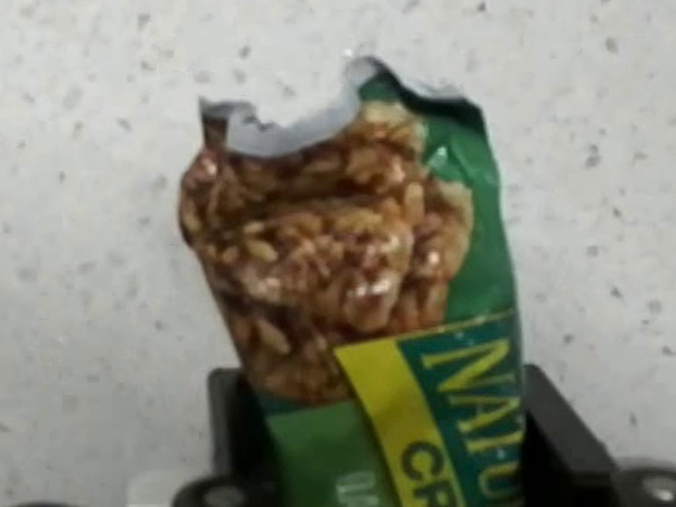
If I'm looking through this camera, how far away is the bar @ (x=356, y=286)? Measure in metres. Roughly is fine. I'd say 0.14 metres.
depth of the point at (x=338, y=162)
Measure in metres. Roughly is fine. 0.14 metres.
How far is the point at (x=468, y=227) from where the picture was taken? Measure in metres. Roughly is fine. Depth: 0.15 metres.
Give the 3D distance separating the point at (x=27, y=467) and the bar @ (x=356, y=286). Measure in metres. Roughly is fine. About 0.11 metres apart.
